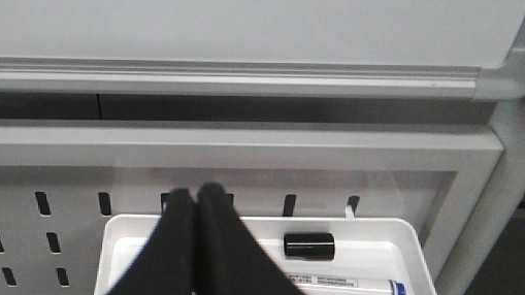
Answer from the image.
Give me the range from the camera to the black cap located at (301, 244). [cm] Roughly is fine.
Its depth is about 33 cm.
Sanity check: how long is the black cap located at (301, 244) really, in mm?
Approximately 32 mm.
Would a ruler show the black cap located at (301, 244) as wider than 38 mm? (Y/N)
N
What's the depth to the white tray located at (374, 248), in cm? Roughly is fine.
I'd say 33 cm.
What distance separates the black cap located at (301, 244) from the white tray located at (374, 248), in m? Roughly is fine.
Roughly 0.05 m in a straight line.
